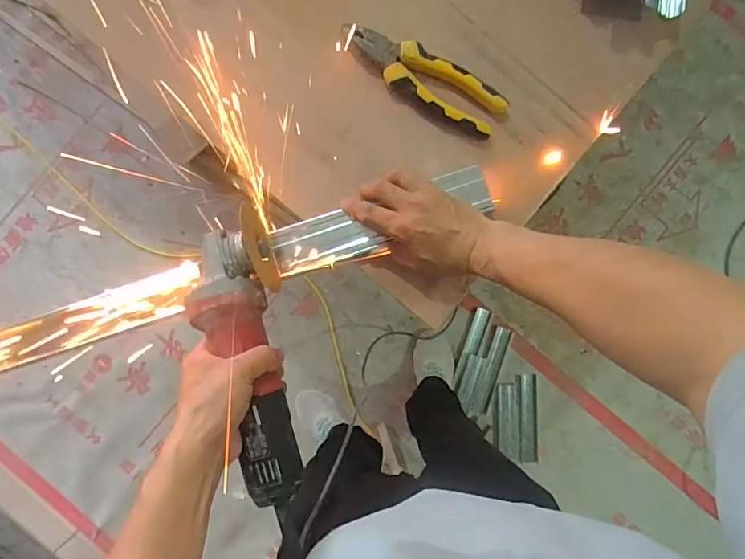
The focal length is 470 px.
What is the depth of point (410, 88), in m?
0.50
